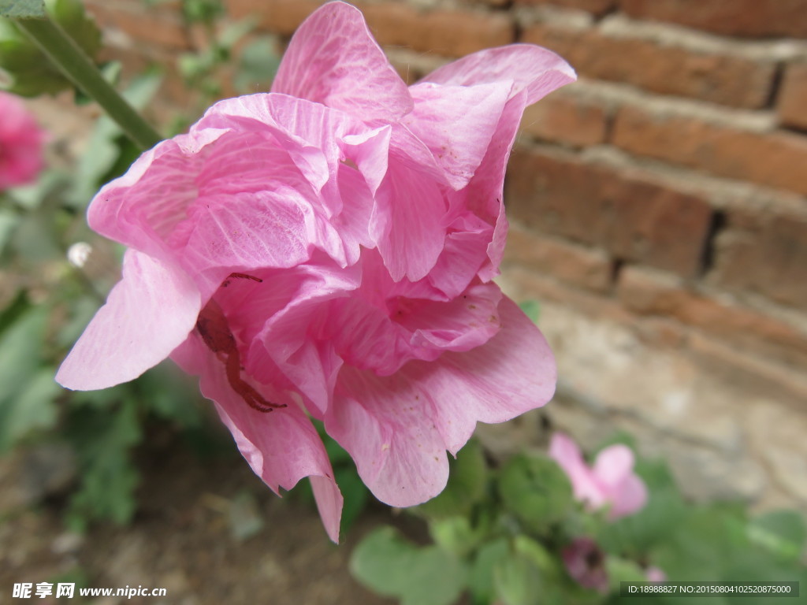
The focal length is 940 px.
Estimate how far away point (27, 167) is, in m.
0.61
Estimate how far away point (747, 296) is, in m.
0.62
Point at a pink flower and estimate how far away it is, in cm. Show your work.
Position in the image: (601, 476)
Edges: (550, 443), (644, 504)
Size in pixels = √((644 − 550)² + (504 − 443)²) = 112 px
True size ≈ 6.1 cm
Depth = focal length × true size / size in pixels = 940 × 6.1 / 112 = 51.2 cm
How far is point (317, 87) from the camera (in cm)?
31.8
